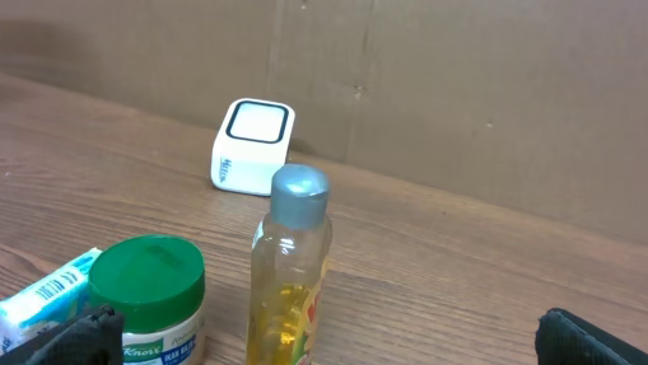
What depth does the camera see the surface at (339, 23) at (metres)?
0.584 m
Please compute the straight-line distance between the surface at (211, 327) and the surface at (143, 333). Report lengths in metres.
0.094 m
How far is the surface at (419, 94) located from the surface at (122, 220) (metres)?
0.411 m
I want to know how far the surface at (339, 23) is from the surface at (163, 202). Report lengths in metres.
0.340 m
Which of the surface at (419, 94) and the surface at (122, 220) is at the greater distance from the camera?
the surface at (419, 94)
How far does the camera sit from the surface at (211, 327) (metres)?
0.327 m
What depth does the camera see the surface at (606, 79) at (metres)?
0.500 m
